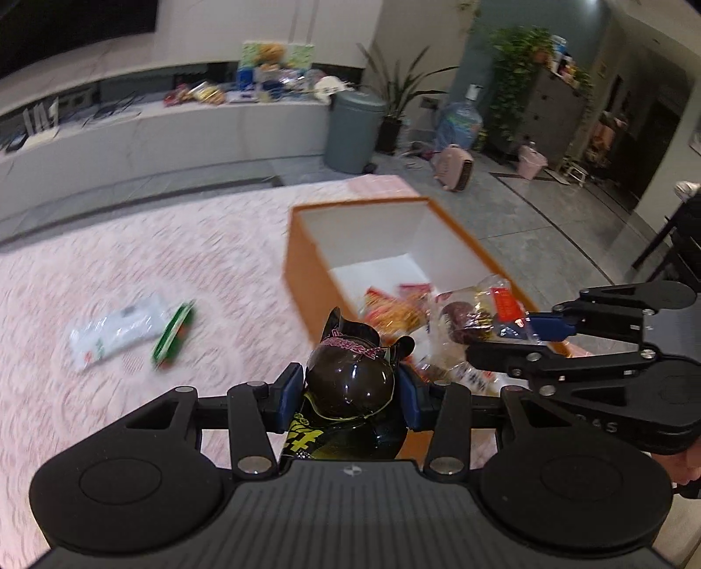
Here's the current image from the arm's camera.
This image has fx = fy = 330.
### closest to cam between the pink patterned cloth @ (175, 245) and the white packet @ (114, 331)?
white packet

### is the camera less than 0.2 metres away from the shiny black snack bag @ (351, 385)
yes

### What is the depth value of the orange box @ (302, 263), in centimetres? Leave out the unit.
34.9

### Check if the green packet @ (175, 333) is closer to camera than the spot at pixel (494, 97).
yes

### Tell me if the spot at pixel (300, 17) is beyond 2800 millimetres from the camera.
no

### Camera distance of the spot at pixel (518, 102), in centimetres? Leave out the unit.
186.0

